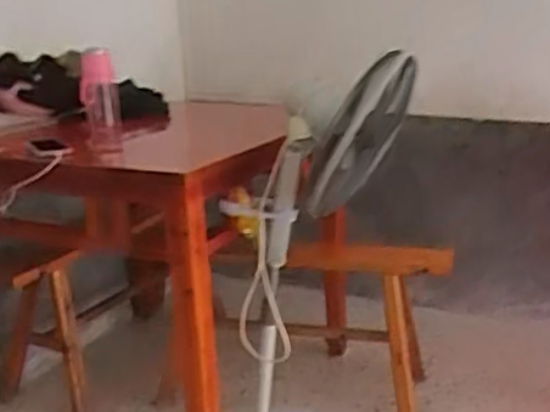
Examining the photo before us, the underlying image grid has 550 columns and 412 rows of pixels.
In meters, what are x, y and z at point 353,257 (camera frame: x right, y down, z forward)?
(0.233, 0.151, 2.050)

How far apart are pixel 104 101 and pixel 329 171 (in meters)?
0.601

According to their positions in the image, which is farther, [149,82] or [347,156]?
[149,82]

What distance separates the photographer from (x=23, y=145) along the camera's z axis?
6.053 feet

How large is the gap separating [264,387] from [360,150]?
739mm

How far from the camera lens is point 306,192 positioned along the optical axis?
172.3 cm

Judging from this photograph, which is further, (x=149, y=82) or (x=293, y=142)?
(x=149, y=82)

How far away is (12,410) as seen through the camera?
2.355 metres

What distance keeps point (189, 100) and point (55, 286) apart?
101.7cm

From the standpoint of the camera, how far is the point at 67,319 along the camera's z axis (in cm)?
213.3

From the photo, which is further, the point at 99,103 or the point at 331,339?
the point at 331,339

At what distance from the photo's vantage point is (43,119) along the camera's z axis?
2.123 m

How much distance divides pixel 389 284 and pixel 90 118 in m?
0.966

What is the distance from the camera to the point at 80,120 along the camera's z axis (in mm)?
2010

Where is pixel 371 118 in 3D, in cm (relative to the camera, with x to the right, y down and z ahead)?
(22.4, -20.2, 161.0)

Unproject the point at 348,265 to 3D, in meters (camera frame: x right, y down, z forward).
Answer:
(0.224, 0.181, 2.103)

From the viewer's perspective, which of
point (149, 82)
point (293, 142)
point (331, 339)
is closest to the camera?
point (293, 142)

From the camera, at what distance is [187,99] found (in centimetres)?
281.2

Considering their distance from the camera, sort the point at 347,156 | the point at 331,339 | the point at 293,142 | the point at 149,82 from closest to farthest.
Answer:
the point at 347,156 < the point at 293,142 < the point at 331,339 < the point at 149,82

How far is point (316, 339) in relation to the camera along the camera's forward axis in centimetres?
228.6

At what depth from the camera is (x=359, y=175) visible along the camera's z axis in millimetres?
1665

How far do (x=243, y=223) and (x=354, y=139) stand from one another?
371mm

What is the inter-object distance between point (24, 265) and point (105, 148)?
0.415 meters
